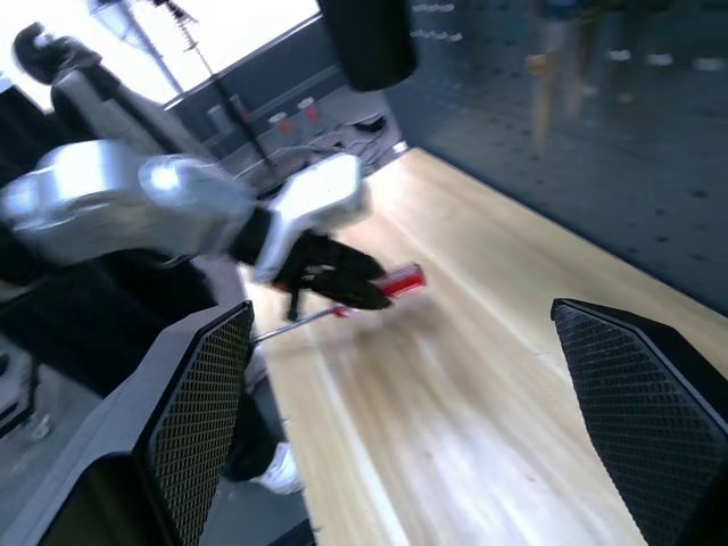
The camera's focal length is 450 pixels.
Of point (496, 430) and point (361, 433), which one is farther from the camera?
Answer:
Point (361, 433)
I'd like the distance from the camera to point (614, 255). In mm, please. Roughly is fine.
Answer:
349 mm
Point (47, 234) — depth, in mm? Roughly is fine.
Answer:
276 mm
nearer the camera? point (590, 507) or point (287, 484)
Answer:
Point (590, 507)
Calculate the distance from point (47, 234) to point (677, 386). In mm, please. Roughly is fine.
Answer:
322 mm
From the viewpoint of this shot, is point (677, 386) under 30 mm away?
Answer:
No
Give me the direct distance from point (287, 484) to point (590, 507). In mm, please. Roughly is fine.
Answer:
905 mm
